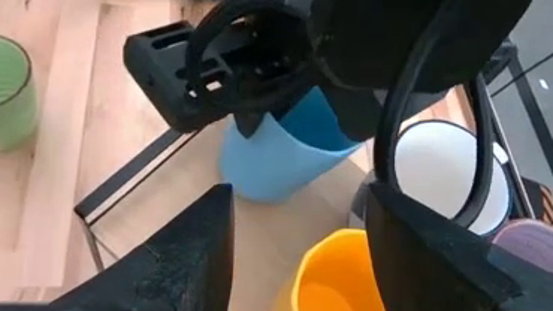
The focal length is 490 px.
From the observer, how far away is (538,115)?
2.001 metres

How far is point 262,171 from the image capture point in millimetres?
358

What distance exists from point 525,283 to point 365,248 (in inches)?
9.67

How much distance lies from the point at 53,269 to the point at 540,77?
218.5 centimetres

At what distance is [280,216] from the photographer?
0.400m

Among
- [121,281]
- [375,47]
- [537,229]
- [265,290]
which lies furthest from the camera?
[265,290]

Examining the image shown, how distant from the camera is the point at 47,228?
0.483m

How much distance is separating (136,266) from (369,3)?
103 mm

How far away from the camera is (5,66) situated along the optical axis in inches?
17.97

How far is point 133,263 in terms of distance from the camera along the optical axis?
0.226 feet

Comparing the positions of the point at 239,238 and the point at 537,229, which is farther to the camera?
the point at 239,238

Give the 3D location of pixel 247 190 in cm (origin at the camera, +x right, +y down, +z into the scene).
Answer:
(-2.3, 2.7, 38.7)

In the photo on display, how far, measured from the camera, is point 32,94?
461 mm

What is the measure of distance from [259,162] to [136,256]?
28.1cm

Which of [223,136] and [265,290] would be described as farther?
[223,136]

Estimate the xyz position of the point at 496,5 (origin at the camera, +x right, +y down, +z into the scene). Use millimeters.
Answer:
(64, -44, 140)

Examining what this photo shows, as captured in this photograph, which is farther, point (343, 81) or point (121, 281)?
point (343, 81)

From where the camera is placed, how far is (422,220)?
86 mm

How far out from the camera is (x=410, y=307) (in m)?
0.085

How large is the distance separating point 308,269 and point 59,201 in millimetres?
307

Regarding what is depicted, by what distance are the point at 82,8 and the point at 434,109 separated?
1.638ft

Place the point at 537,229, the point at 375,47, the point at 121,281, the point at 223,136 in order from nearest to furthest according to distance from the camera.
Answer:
1. the point at 121,281
2. the point at 375,47
3. the point at 537,229
4. the point at 223,136

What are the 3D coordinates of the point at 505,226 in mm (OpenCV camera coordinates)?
(147, 45, 321)
